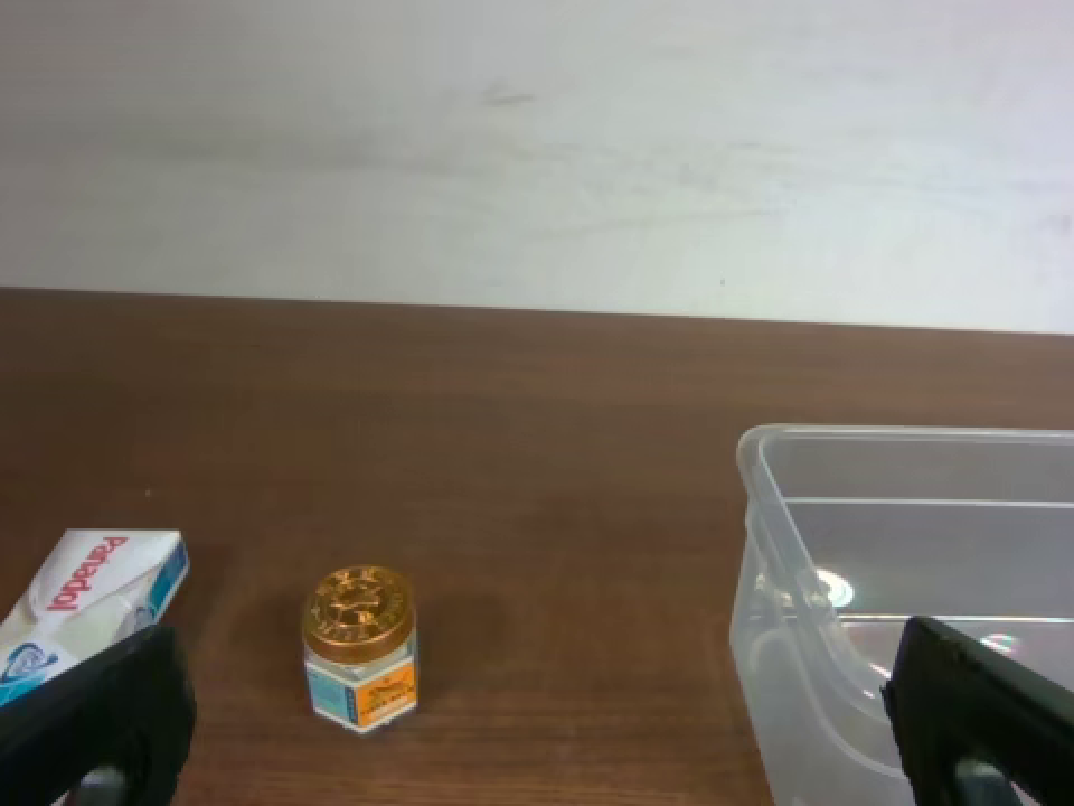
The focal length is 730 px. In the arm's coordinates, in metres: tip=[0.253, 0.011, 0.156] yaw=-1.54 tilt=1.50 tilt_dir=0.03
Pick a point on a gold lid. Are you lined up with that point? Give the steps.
Gold lid: pixel (359, 616)
Where the gripper would land if lowered vertically: below the picture
Offset right in the picture ≈ -0.062 m
Offset up in the picture ≈ 0.120 m
Picture right, in the arm's axes = (cos(yaw), sin(yaw)) = (cos(-1.54), sin(-1.54)) = (0.031, -1.000)
Picture up, in the arm's axes = (-sin(yaw), cos(yaw)) = (1.000, 0.031)
Move = offset right · picture right + offset up · picture up = -0.062 · (0.031, -1.000) + 0.120 · (1.000, 0.031) = (0.118, 0.066) m
New position = tip + move = (0.253, 0.011) + (0.118, 0.066) = (0.371, 0.077) m
Distance to move = √(0.118² + 0.066²) = 0.135 m
Lined up (within 0.02 m)? 0.135 ≥ 0.02, so no
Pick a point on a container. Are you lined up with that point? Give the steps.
Container: pixel (1070, 540)
Where the gripper would land if lowered vertically: below the picture
Offset right in the picture ≈ 0.229 m
Offset up in the picture ≈ 0.175 m
Picture right, in the arm's axes = (cos(yaw), sin(yaw)) = (cos(-1.54), sin(-1.54)) = (0.031, -1.000)
Picture up, in the arm's axes = (-sin(yaw), cos(yaw)) = (1.000, 0.031)
Move = offset right · picture right + offset up · picture up = 0.229 · (0.031, -1.000) + 0.175 · (1.000, 0.031) = (0.182, -0.224) m
New position = tip + move = (0.253, 0.011) + (0.182, -0.224) = (0.435, -0.213) m
Distance to move = √(0.182² + (-0.224)²) = 0.289 m
Lined up (within 0.02 m)? 0.289 ≥ 0.02, so no
